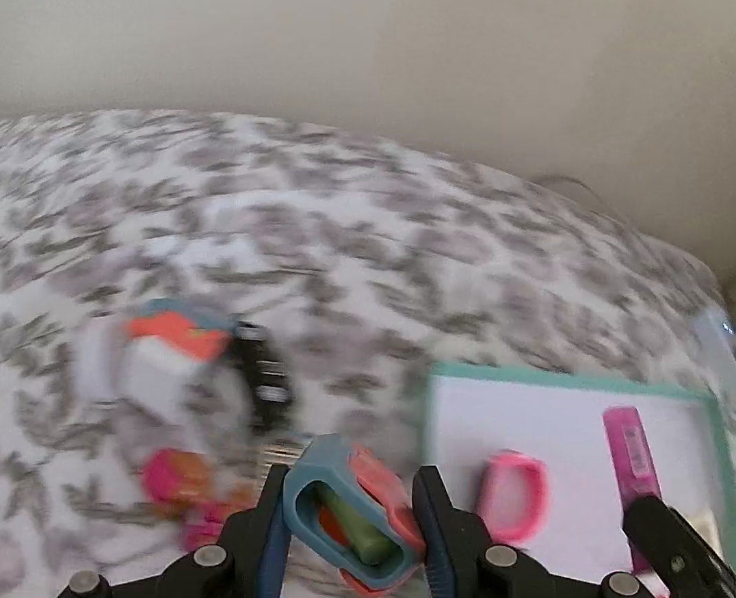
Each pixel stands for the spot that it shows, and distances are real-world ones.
- Next, the distance between the spot at <276, 123> and the spot at <191, 105>.
- 14.4cm.
- Compute the norm of the vector from the spot at <520, 111> to the spot at <586, 90>.
- 8.8cm.
- In this picture, how far from the camera is the spot at <450, 93>?
- 44.6cm.
- Which of the spot at <15, 417> and the spot at <410, 165> is at the greater distance from the camera?
- The spot at <410, 165>.
- What's the depth to the spot at <276, 123>?
- 46.8cm.
- How far from the camera would you say the spot at <586, 90> is?
- 40.1cm.
